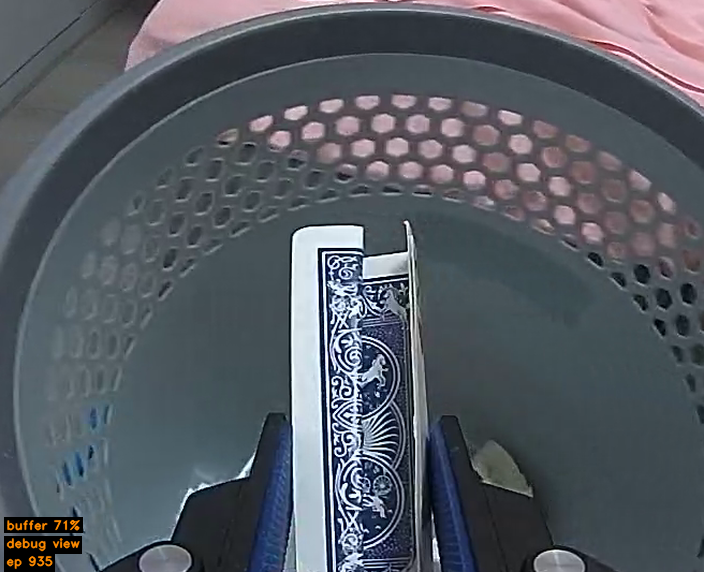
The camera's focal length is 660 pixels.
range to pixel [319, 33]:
22.6cm
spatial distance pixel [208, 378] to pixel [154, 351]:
3.2cm
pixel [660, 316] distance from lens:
25.4cm
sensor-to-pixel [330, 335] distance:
12.4cm
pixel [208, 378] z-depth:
26.9cm
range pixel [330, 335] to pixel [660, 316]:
18.6cm
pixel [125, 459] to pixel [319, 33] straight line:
16.6cm
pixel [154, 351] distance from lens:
24.5cm
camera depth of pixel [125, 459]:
21.8cm
